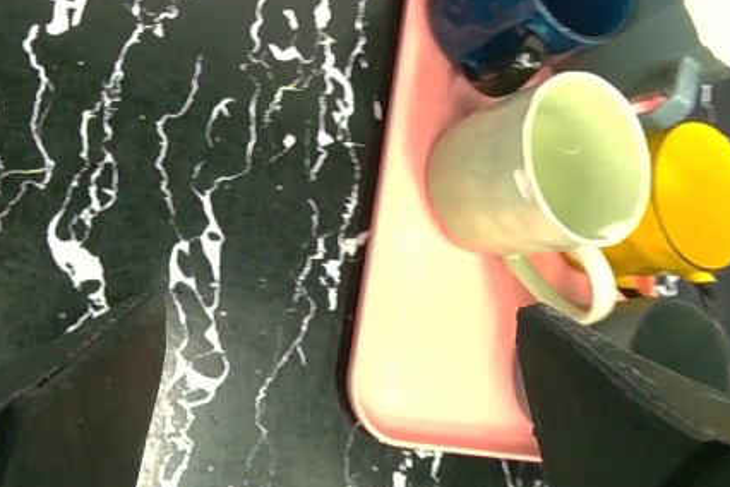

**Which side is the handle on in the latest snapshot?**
Right

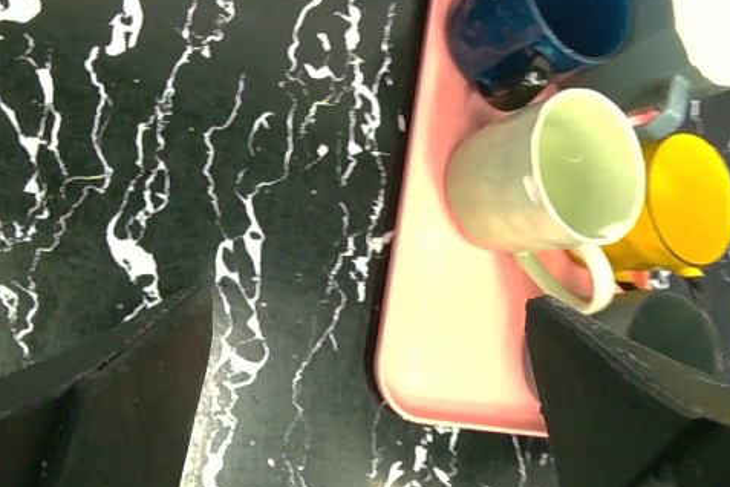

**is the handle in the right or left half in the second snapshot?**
Right

